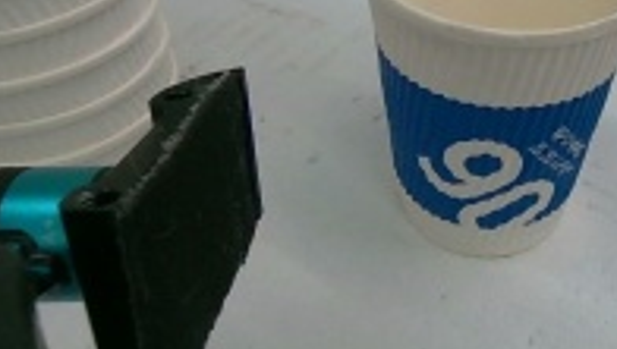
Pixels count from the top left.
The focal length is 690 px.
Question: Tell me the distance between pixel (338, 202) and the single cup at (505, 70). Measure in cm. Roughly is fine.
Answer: ~10 cm

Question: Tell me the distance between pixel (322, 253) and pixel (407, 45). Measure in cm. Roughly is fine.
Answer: ~8 cm

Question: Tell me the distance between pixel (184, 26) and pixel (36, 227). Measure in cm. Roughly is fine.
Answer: ~26 cm

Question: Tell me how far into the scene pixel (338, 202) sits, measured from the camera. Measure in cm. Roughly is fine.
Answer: 24 cm.

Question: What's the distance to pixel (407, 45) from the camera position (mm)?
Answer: That's 164 mm.

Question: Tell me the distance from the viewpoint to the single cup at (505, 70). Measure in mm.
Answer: Somewhere near 153 mm.

